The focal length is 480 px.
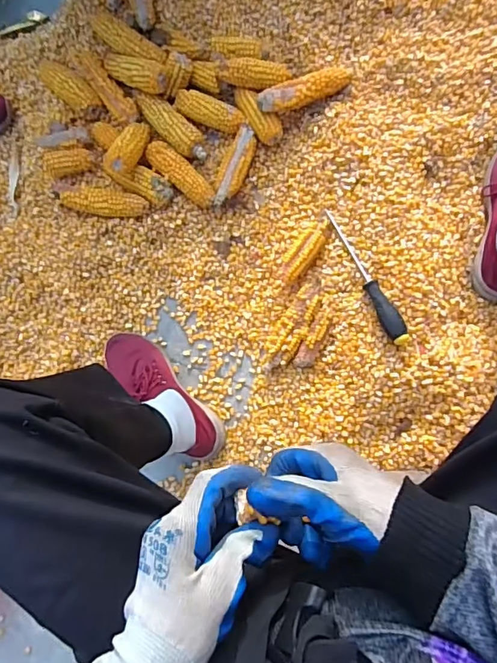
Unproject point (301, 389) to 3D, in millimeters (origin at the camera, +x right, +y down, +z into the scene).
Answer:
(87, 95, 780)

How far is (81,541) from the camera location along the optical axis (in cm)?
38.0

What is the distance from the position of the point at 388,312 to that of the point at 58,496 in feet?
1.723

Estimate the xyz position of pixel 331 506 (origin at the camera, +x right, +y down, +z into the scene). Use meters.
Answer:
(0.053, 0.112, 0.307)

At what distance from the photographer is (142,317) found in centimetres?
84.1

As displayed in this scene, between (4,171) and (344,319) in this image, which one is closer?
(344,319)

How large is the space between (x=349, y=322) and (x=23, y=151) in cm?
66.3

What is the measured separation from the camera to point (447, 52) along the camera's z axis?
0.793 m

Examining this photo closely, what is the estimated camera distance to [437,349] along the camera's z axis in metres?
0.731

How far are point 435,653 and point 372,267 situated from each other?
564 millimetres

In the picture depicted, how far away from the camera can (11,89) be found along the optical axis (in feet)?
2.938

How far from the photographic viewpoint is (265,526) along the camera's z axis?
33.1 cm

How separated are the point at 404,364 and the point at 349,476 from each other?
1.439ft

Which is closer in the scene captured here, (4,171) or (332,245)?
(332,245)

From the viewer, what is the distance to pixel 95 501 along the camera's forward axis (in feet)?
1.286

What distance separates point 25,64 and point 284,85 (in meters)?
0.483

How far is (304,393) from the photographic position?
2.553ft

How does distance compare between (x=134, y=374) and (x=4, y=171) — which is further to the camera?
(x=4, y=171)

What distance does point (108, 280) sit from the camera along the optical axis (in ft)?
2.713

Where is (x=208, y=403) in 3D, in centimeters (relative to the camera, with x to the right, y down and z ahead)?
(-6.8, 12.2, 81.0)

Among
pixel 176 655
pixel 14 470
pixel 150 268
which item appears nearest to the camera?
pixel 176 655

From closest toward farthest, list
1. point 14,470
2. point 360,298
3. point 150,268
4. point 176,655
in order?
point 176,655, point 14,470, point 360,298, point 150,268

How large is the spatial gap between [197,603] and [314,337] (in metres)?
0.509
